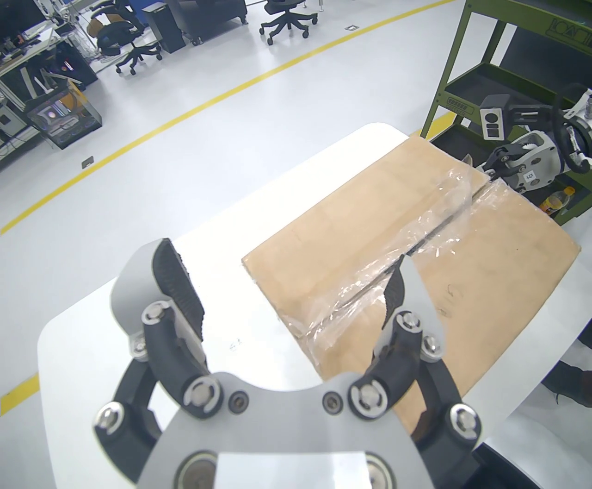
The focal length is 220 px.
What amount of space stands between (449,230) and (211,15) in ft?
11.870

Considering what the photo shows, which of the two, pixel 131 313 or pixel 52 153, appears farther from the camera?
pixel 52 153

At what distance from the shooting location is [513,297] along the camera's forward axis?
0.660 feet

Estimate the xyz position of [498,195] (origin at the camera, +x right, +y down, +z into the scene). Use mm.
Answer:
(254, -62, 251)

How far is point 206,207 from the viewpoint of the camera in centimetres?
136.1

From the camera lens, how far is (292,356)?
361 millimetres

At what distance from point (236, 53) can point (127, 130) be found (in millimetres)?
1471

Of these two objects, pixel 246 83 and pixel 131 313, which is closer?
pixel 131 313

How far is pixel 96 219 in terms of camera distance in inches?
57.24

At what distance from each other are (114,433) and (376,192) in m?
0.301

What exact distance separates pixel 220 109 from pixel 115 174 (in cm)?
100.1

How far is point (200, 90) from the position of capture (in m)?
2.061

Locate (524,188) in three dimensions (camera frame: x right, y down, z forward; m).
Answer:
(0.302, -0.075, 0.259)

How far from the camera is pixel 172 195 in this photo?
1456 mm

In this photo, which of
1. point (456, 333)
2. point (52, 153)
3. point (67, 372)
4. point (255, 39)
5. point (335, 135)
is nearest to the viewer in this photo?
point (456, 333)

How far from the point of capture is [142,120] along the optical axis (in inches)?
77.34

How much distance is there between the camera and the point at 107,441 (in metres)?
0.057

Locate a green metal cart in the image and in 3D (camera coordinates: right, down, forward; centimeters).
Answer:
(485, 69), at (87.2, -78.1, 87.1)
